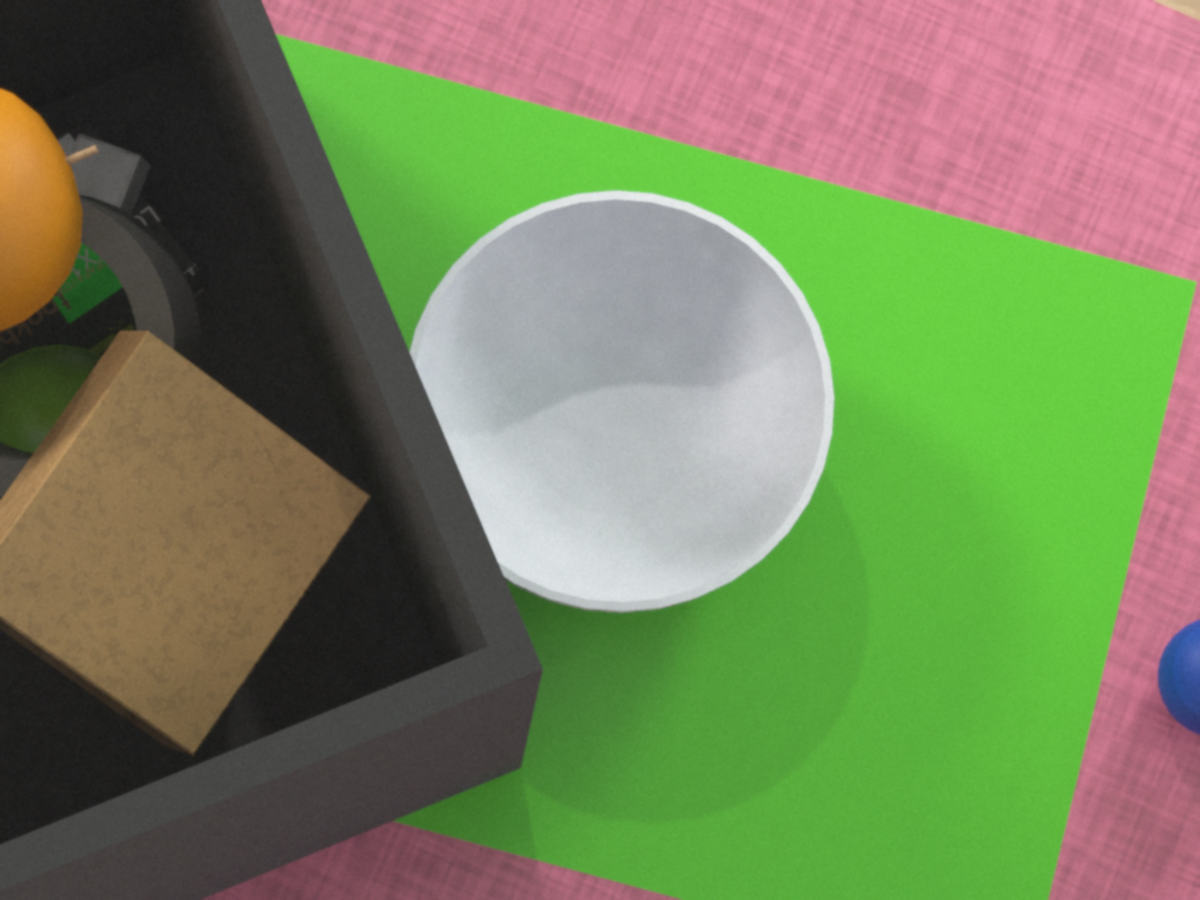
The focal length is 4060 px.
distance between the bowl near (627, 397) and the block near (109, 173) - 0.20 m
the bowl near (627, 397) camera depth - 1.45 m
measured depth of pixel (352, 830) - 1.40 m
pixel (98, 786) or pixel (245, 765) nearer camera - pixel (245, 765)
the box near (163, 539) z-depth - 1.27 m
